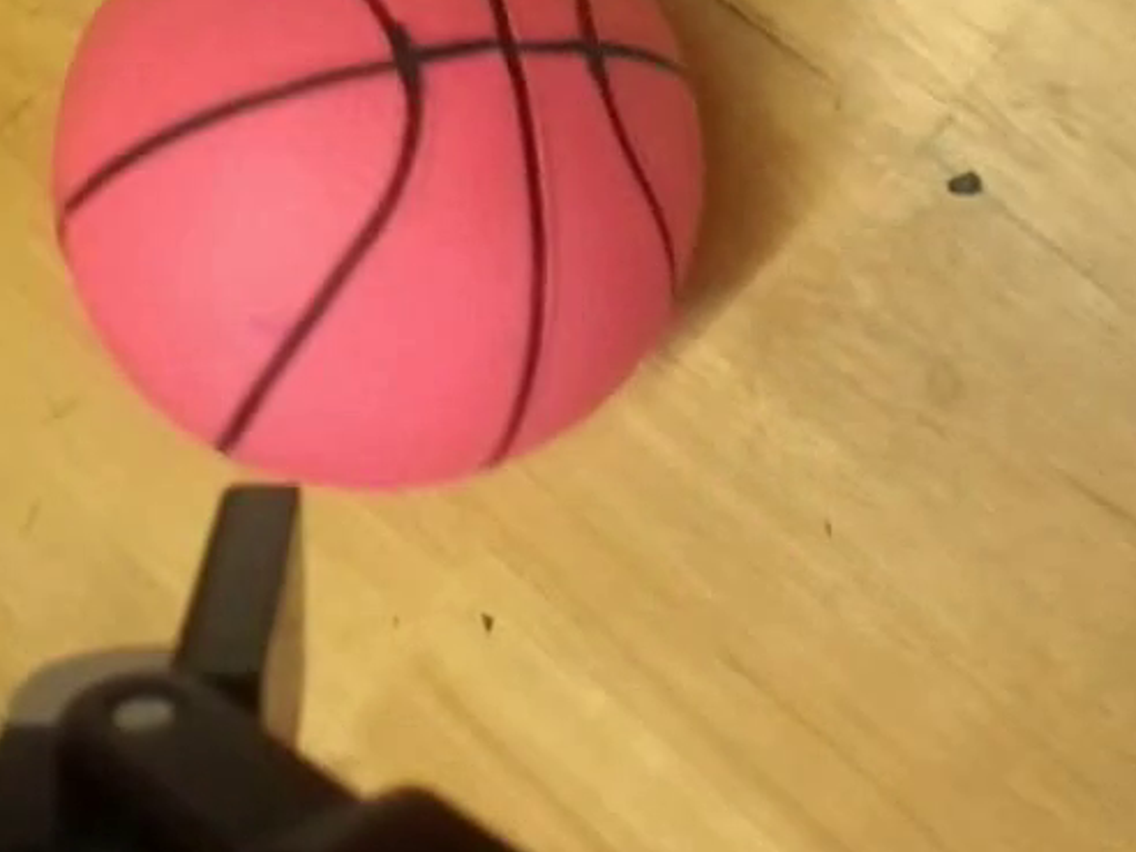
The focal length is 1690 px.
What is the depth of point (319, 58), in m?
0.257
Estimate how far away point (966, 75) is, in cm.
31.6
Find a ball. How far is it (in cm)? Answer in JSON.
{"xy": [377, 121], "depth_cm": 25.6}
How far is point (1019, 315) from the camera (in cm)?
32.4
